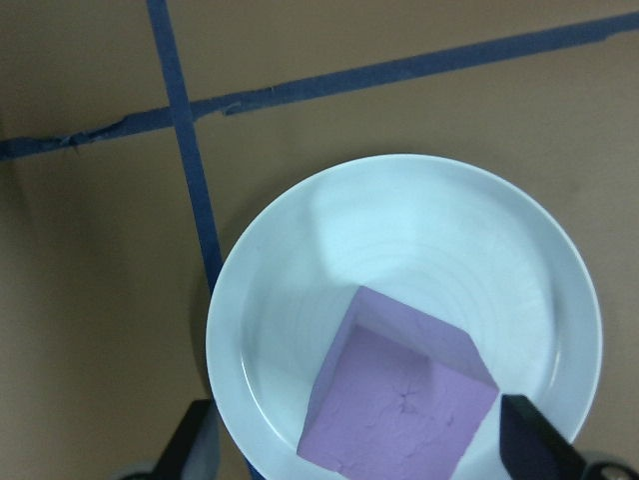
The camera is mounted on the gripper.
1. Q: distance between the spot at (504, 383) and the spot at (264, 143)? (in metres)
0.170
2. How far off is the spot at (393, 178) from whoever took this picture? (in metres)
0.218
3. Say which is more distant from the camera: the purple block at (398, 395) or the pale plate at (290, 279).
pale plate
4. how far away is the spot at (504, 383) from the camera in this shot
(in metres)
0.232
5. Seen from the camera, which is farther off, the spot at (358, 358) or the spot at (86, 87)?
spot at (86, 87)
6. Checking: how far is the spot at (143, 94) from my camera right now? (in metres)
0.232
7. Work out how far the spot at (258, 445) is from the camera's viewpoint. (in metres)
0.234
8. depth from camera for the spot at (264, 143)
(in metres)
0.230
